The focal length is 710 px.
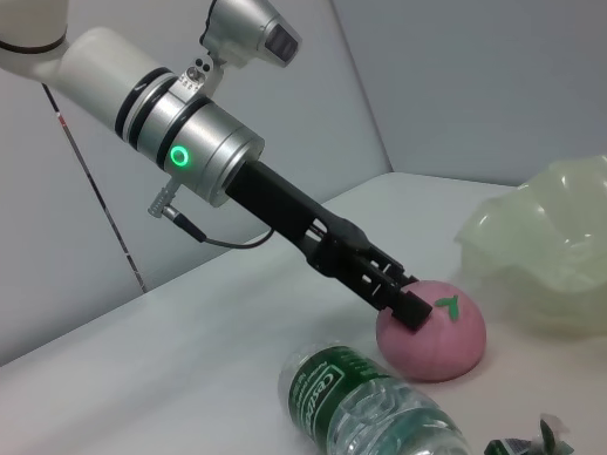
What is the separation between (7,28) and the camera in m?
0.428

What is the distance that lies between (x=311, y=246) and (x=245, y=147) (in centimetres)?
7.6

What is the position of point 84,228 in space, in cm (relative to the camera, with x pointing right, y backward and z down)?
(-26.2, -84.7, 0.1)

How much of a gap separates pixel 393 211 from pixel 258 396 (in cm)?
34.0

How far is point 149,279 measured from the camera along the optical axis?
0.895 meters

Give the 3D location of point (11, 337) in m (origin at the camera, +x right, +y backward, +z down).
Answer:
(-0.345, -0.833, 0.129)

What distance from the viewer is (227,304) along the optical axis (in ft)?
2.365

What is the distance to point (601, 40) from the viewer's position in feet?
1.858

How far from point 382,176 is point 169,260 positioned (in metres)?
0.303

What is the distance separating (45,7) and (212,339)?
335mm

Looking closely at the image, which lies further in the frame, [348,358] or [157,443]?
[157,443]

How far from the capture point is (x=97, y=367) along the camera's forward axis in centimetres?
69.0

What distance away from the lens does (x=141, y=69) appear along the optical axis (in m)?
0.452

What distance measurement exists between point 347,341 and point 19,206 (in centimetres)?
45.5

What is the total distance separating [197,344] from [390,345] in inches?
9.94

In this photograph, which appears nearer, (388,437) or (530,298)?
(388,437)

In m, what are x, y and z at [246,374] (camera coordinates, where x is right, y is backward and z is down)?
(-0.045, -0.566, 0.118)

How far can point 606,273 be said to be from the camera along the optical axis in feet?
1.686

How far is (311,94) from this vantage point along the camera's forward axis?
0.910 m

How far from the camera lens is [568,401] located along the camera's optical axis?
40.4cm

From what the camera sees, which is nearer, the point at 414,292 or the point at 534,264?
the point at 414,292

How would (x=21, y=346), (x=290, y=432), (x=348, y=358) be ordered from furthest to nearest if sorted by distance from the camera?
(x=21, y=346)
(x=290, y=432)
(x=348, y=358)

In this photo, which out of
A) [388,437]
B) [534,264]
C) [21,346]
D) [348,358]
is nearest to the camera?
[388,437]
